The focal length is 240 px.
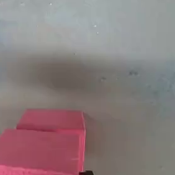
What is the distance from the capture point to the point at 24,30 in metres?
0.24

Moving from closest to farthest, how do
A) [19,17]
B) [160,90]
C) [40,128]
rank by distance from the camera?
[40,128], [19,17], [160,90]

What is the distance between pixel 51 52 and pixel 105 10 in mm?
67

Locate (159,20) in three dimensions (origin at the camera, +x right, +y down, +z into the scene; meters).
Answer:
(0.069, -0.065, 0.253)

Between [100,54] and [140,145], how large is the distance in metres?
0.11

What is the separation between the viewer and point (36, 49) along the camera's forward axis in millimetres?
247

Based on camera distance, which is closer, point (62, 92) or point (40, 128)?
point (40, 128)

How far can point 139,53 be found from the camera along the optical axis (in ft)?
0.84

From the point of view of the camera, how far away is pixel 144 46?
10.11 inches

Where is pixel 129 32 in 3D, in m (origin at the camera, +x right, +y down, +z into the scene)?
(0.041, -0.055, 0.253)

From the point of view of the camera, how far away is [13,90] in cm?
25.2

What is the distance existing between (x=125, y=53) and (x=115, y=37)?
0.02 m

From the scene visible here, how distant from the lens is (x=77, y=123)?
0.744 ft

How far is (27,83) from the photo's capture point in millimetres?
252

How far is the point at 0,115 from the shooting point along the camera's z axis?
256 millimetres

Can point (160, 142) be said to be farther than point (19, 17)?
Yes

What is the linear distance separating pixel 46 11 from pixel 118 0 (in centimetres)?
7.0

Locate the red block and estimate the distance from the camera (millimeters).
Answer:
[28,154], 127 millimeters
